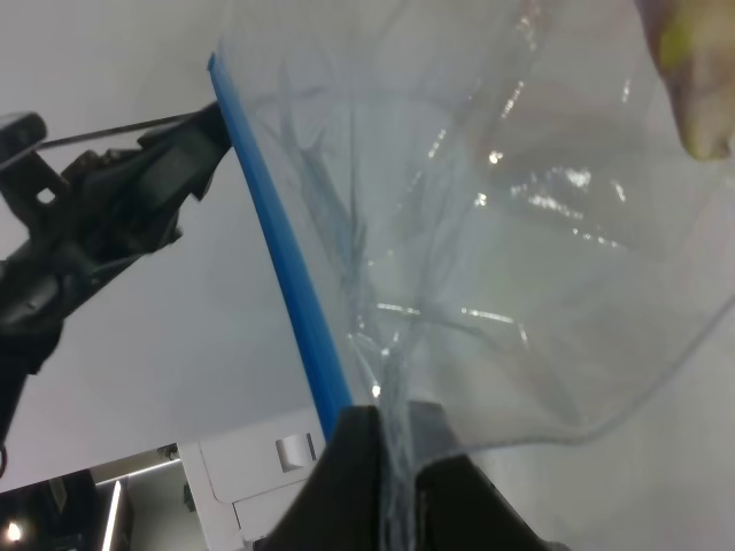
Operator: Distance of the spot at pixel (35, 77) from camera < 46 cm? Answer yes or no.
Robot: No.
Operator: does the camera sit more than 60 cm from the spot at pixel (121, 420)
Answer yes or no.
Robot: Yes.
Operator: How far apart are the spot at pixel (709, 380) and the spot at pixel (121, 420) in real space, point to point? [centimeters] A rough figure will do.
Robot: About 68 cm.
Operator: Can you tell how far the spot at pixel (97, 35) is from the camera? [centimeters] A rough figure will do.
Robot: About 58 cm.
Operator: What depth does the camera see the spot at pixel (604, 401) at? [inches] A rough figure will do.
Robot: About 12 in.
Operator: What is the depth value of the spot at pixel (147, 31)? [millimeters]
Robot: About 591 mm.
